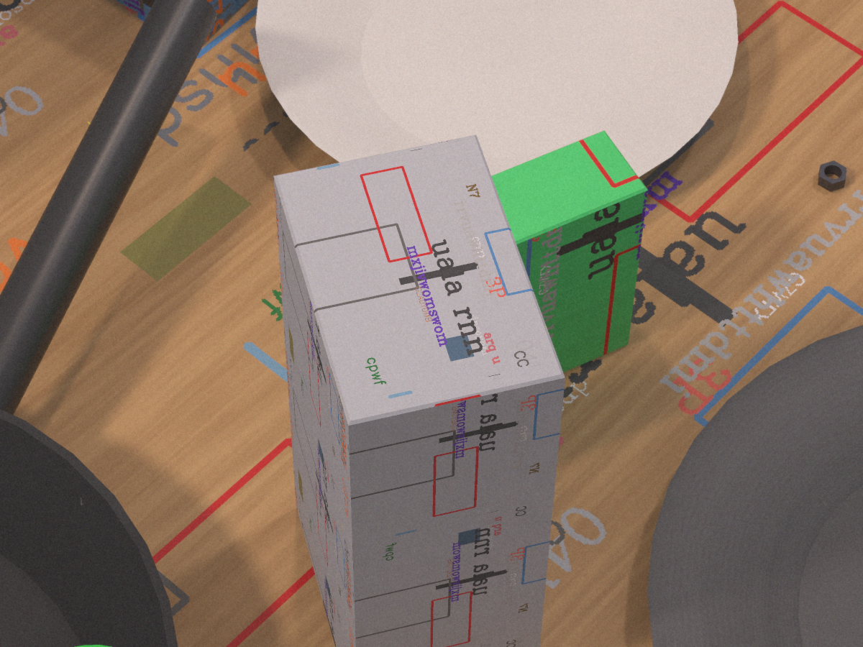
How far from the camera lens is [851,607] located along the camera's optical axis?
2.622 ft

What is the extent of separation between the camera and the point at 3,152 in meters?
0.912

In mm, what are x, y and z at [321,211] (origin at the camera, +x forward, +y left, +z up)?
(673, 30, 31)

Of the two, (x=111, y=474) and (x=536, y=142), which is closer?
(x=111, y=474)

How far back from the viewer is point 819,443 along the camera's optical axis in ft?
2.718

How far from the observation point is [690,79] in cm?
91.4

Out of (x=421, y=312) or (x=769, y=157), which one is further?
(x=769, y=157)

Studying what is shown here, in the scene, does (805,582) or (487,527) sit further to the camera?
(805,582)

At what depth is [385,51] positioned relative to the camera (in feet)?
3.075

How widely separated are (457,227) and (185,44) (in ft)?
0.711

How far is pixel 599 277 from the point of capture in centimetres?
81.9

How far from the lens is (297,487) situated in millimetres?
805

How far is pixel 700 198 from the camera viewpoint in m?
0.902

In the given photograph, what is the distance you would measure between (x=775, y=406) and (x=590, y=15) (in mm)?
195

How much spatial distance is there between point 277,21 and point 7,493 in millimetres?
224

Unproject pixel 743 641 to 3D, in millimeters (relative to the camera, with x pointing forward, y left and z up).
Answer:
(784, -99, -101)

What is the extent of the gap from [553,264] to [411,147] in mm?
125
